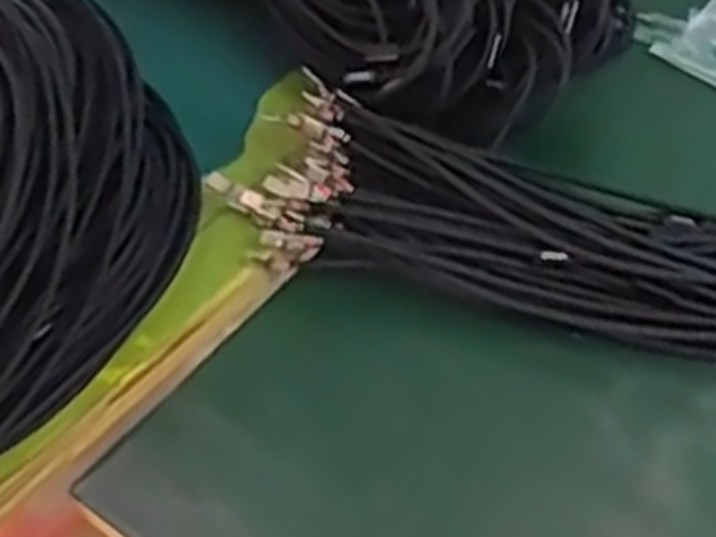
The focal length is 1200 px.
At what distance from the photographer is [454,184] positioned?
0.558 m

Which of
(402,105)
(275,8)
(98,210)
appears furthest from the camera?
(275,8)

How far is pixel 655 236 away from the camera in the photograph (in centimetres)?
57.4

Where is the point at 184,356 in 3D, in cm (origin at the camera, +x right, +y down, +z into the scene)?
(-7.8, 3.9, 54.2)

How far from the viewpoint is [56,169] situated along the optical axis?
517mm

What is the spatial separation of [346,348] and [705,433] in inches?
6.28

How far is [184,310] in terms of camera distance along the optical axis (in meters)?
0.550

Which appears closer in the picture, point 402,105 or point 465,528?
point 465,528

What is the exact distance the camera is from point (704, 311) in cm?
53.6

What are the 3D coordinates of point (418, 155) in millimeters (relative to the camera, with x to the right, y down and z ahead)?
(29, -54, 569)

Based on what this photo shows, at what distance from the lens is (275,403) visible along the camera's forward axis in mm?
528

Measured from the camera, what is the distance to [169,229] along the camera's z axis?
1.861 ft

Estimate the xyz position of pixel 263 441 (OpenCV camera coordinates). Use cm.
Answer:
(-4.0, 7.3, 51.6)

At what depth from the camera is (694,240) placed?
569mm

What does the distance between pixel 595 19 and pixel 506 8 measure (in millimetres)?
53

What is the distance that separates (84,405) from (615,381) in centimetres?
23.1

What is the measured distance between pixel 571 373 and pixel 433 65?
0.167 meters

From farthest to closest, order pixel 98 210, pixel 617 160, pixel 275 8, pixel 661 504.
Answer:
pixel 617 160 → pixel 275 8 → pixel 98 210 → pixel 661 504

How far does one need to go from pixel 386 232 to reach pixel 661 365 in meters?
0.139

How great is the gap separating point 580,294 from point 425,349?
76mm

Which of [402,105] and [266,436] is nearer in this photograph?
[266,436]

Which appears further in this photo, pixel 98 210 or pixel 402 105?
pixel 402 105

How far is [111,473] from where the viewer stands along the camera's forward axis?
1.666 feet
